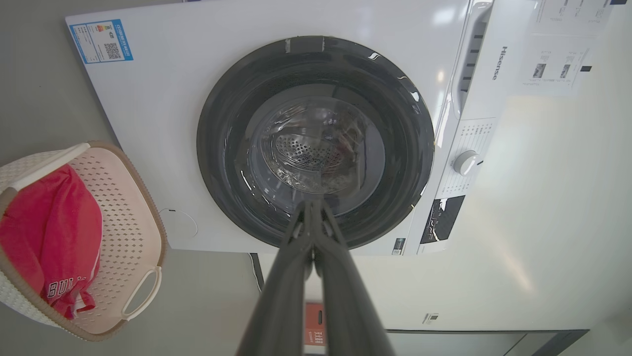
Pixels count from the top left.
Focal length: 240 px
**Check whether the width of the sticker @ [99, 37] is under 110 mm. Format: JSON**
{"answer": true}

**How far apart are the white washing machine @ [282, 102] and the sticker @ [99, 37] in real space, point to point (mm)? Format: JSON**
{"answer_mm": 368}

